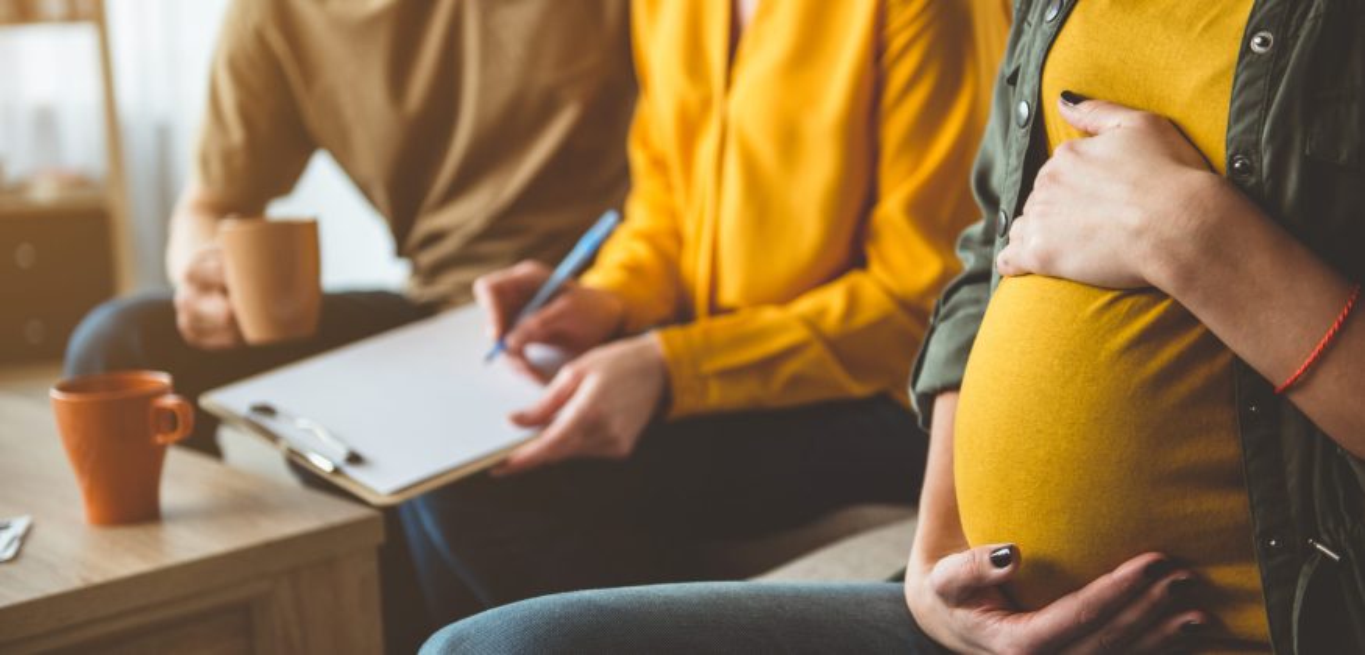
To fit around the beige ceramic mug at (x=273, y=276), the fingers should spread seven centimetres.
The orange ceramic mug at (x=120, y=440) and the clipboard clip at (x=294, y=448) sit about twelve centimetres from each other.
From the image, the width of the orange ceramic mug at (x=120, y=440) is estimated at eight centimetres.
